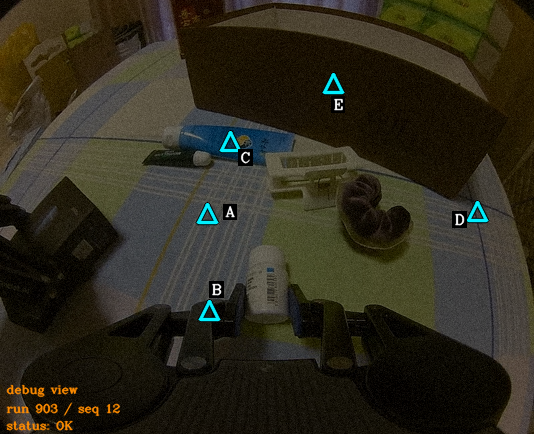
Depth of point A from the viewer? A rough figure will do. Close to 212 mm.
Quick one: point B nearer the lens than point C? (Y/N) Y
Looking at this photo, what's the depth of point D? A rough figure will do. About 209 mm from the camera.
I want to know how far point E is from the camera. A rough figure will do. About 190 mm.
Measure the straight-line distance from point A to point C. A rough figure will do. About 84 mm apart.
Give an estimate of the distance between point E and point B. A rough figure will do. Estimated: 207 mm.
